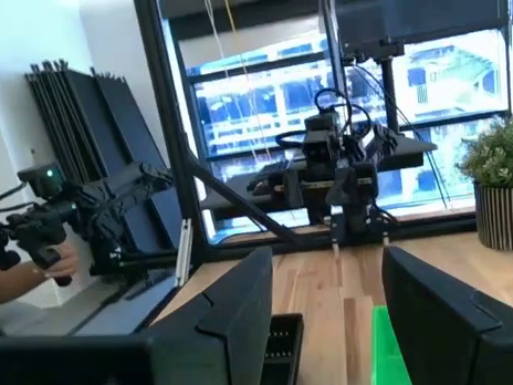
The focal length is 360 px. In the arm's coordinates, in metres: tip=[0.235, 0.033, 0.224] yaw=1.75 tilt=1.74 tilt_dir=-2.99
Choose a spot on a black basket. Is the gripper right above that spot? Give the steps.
Black basket: pixel (284, 325)
Spot straight below the gripper: below the image
Offset right in the image ≈ -0.052 m
Offset up in the image ≈ 0.297 m
Image right, in the arm's axes = (cos(yaw), sin(yaw)) = (cos(1.75), sin(1.75)) = (-0.178, 0.984)
Image up, in the arm's axes = (-sin(yaw), cos(yaw)) = (-0.984, -0.178)
Move = offset right * image right + offset up * image up = -0.052 * (-0.178, 0.984) + 0.297 * (-0.984, -0.178) = (-0.283, -0.104) m
Goal = tip + move = (0.235, 0.033) + (-0.283, -0.104) = (-0.048, -0.071) m
Length of the move = sqrt((-0.283)^2 + (-0.104)^2) = 0.302 m
Lined up (within 0.02 m)? 0.302 >= 0.02, so no
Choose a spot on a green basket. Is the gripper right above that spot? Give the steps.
Green basket: pixel (390, 359)
Spot straight below the gripper: below the image
Offset right in the image ≈ 0.066 m
Offset up in the image ≈ 0.263 m
Image right, in the arm's axes = (cos(yaw), sin(yaw)) = (cos(1.75), sin(1.75)) = (-0.178, 0.984)
Image up, in the arm's axes = (-sin(yaw), cos(yaw)) = (-0.984, -0.178)
Move = offset right * image right + offset up * image up = 0.066 * (-0.178, 0.984) + 0.263 * (-0.984, -0.178) = (-0.271, 0.018) m
Goal = tip + move = (0.235, 0.033) + (-0.271, 0.018) = (-0.036, 0.051) m
Length of the move = sqrt((-0.271)^2 + 0.018^2) = 0.272 m
Lined up (within 0.02 m)? 0.272 >= 0.02, so no
